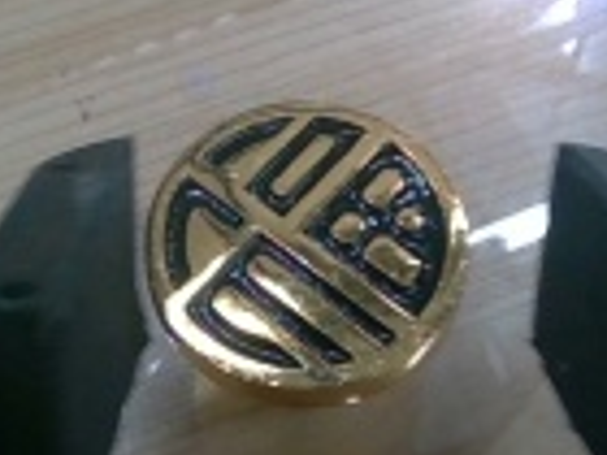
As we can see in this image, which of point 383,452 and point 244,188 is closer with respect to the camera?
point 244,188

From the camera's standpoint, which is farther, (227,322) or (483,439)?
(483,439)

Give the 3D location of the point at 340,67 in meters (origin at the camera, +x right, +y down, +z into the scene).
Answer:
(0.006, -0.025, 0.147)

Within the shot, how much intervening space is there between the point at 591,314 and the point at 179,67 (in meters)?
0.080

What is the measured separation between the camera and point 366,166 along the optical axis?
0.100 metres

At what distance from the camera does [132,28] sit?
0.152 metres

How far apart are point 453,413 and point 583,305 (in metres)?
0.033

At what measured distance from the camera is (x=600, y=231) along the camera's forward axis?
3.52 inches

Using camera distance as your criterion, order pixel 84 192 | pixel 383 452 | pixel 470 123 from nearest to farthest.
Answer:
1. pixel 84 192
2. pixel 383 452
3. pixel 470 123

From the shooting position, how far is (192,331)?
91 mm

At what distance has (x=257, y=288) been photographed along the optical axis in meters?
0.094

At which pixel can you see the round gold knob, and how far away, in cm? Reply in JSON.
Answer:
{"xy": [310, 249], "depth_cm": 9.6}

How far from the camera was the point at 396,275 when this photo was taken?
95 mm

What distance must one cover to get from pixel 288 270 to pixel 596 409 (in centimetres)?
3.2

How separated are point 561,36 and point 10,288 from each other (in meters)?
0.105

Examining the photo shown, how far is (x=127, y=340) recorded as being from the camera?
0.328 feet

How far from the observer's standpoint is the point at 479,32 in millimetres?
150

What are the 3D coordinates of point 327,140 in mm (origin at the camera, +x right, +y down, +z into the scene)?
(2, -9, 102)
